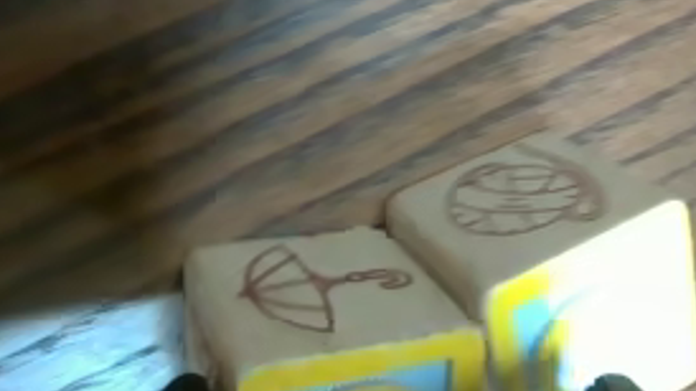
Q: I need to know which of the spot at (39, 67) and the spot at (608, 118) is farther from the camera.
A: the spot at (608, 118)
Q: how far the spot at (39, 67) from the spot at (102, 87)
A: roughly 0.3 inches
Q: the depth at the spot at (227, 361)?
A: roughly 3.6 inches
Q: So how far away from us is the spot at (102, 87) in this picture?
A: roughly 4.0 inches
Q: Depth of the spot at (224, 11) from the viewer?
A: roughly 4.0 inches
